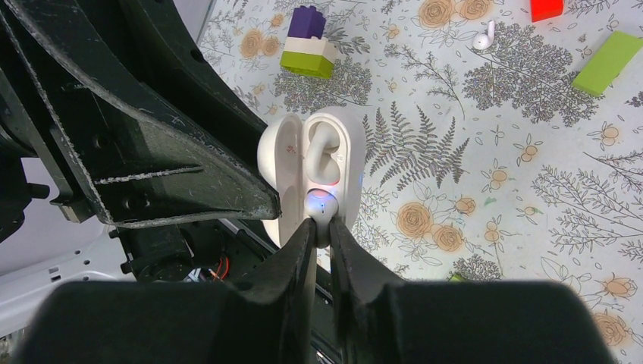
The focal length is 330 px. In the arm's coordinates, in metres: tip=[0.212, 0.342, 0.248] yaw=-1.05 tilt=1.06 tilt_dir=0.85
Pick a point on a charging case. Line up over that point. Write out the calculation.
Charging case: at (310, 164)
Going straight down, the gripper lands at: (322, 226)
Error right in the image: about 0.005 m, after correcting for the viewing angle (in raw pixels, the point is left of the landing spot)
Error up in the image: about 0.026 m
Image right, in the arm's axes = (cos(yaw), sin(yaw)) = (cos(-1.05), sin(-1.05)) = (0.498, -0.867)
Image up, in the arm's axes = (-sin(yaw), cos(yaw)) = (0.867, 0.498)
Move = error right * image right + error up * image up = 0.005 * (0.498, -0.867) + 0.026 * (0.867, 0.498) = (0.025, 0.009) m
Goal = tip + move = (0.212, 0.342) + (0.025, 0.009) = (0.237, 0.351) m
Distance to move = sqrt(0.025^2 + 0.009^2) = 0.027 m
Lined up before the move (within 0.02 m)? 0.027 >= 0.02, so no
